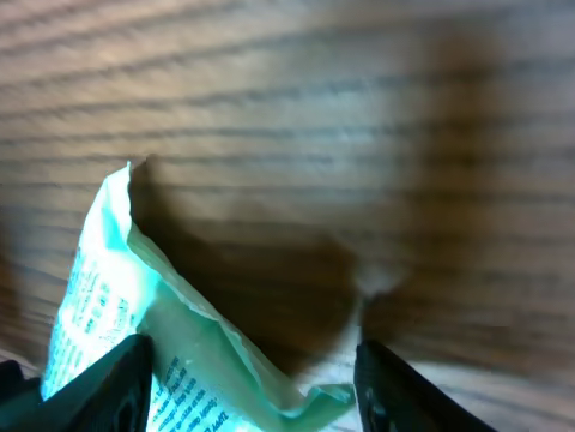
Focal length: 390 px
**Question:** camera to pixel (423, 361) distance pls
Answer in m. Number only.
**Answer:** 0.098

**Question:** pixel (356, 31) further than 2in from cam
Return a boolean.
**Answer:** True

